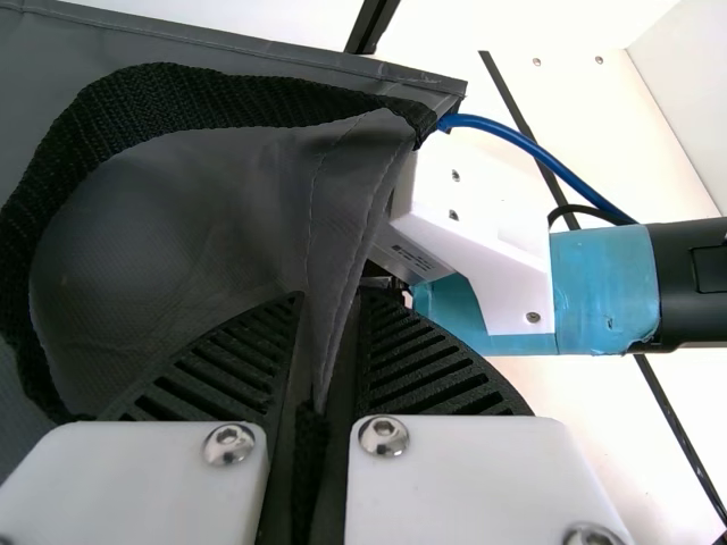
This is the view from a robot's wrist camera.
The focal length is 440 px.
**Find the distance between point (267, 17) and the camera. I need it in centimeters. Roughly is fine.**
~38 cm

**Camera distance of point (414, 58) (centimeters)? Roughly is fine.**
~50 cm

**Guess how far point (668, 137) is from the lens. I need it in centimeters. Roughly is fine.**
~64 cm

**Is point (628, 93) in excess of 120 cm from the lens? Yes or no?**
no

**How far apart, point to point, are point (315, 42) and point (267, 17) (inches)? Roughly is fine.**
~2 in

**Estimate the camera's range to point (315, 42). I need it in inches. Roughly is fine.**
~17 in

